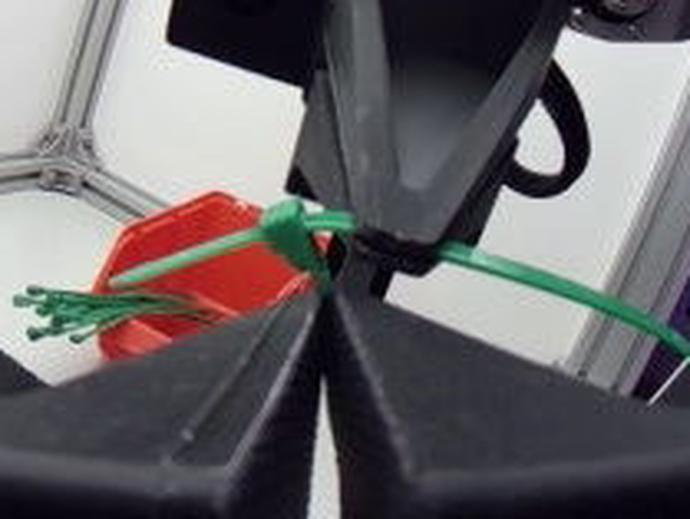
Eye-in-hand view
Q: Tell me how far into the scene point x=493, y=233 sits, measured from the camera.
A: 811 millimeters
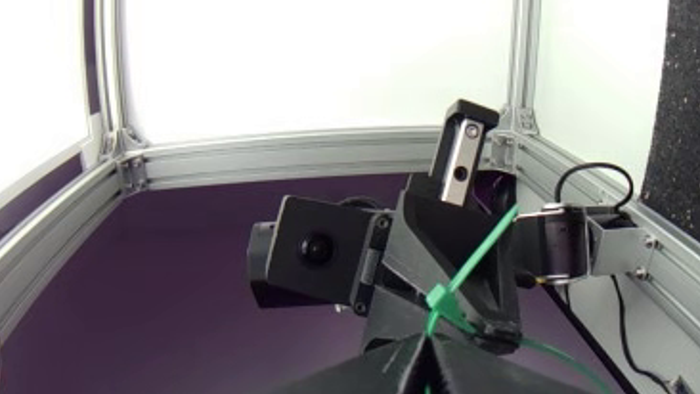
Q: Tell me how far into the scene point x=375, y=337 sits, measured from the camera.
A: 158 millimeters
